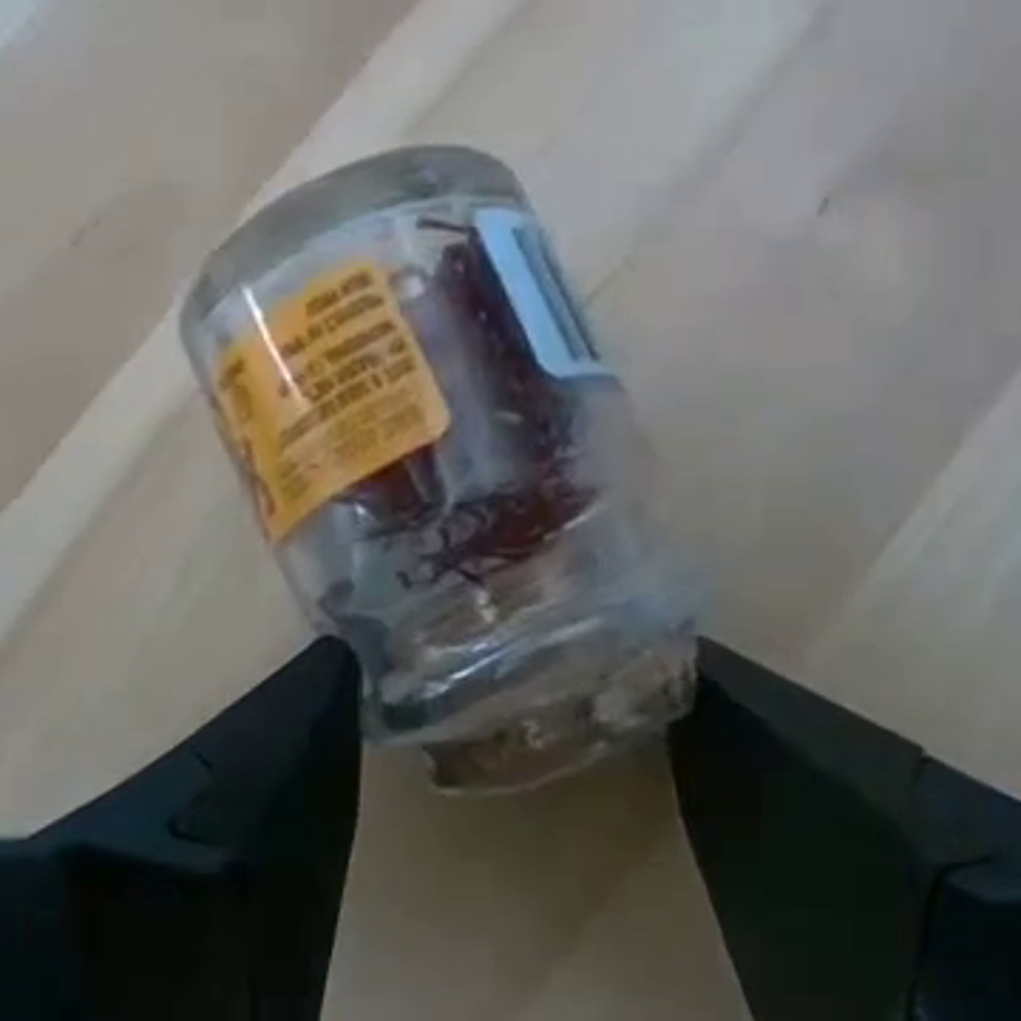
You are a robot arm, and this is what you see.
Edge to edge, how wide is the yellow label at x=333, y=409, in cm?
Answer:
Around 2.3 centimeters across.
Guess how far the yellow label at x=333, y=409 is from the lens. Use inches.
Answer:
The depth is 3.7 inches.
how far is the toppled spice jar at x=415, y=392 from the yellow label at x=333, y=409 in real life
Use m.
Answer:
Estimated: 0.009 meters.
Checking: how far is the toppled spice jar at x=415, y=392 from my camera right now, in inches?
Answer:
3.6 inches.
